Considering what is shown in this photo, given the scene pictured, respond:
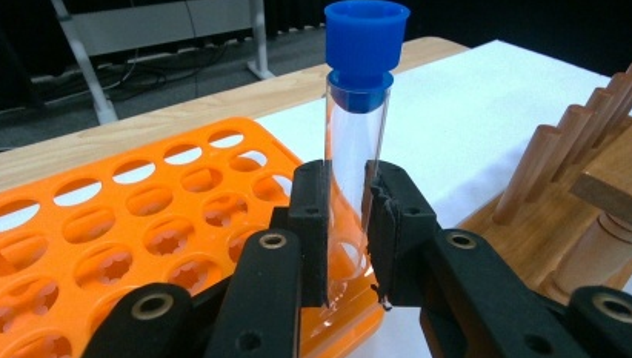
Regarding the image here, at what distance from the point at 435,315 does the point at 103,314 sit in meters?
0.10

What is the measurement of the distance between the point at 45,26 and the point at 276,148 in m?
1.96

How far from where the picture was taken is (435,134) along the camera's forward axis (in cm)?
26.8

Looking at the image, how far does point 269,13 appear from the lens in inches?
82.42

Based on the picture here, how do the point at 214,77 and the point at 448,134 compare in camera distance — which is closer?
the point at 448,134

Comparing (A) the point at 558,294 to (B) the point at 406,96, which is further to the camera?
(B) the point at 406,96

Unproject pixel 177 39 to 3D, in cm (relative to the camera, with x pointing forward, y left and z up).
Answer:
(147.2, 61.4, 62.1)

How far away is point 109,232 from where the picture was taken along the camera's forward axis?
12.3cm

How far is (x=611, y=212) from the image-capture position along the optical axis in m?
0.10

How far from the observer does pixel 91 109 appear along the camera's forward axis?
146.6 cm

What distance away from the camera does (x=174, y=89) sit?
5.318 feet

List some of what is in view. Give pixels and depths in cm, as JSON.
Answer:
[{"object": "orange rack", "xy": [143, 217], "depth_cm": 12.9}, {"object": "blue cap", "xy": [365, 40], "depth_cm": 5.3}]

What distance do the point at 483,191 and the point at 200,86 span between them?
5.449 feet

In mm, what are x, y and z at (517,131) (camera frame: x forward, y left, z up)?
(275, -166, 39)

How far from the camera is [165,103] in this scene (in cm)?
152.1

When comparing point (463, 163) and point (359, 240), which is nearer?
point (359, 240)

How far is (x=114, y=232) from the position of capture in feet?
0.40

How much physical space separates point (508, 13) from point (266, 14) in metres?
1.56
